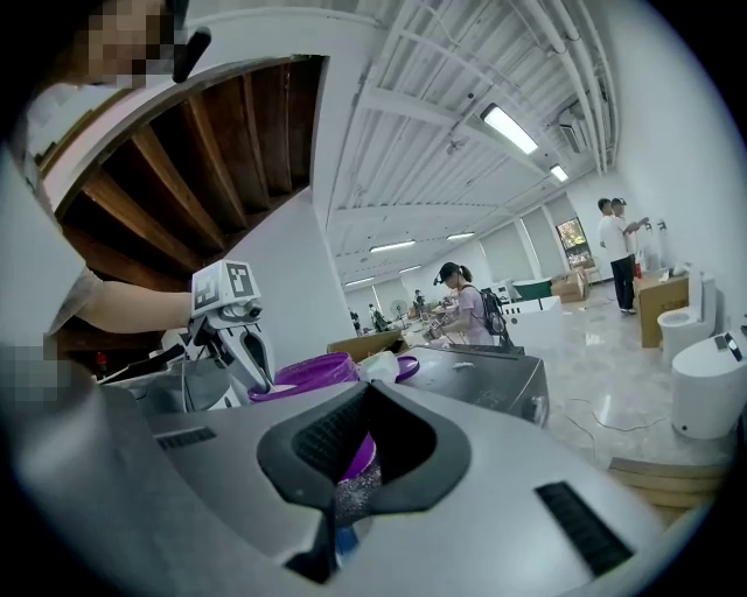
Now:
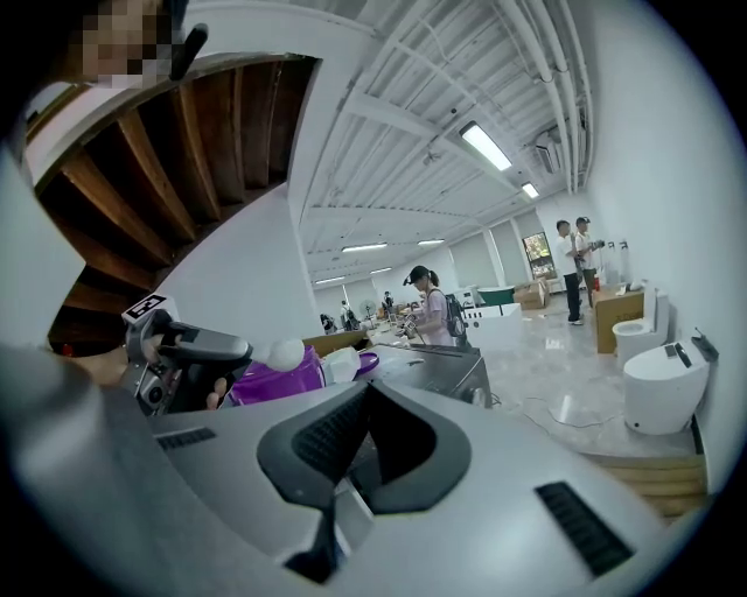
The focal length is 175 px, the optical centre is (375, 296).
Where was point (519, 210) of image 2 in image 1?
[550, 195]
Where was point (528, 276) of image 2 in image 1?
[564, 267]
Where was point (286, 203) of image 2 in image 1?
[311, 207]
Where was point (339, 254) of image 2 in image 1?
[367, 255]
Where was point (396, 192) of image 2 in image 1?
[420, 187]
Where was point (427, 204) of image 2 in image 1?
[454, 197]
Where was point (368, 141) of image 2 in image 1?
[387, 136]
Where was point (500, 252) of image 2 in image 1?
[533, 242]
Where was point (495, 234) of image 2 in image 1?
[527, 223]
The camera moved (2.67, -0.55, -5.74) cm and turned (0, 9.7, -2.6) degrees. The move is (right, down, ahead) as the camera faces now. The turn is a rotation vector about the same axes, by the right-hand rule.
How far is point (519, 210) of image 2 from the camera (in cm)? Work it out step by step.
Match in image 1: (550, 195)
Lens distortion: too large to triangulate
Estimated depth: about 373.4 cm
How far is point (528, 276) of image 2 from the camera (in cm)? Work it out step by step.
Match in image 1: (564, 267)
Lens distortion: too large to triangulate
Estimated depth: about 399.6 cm
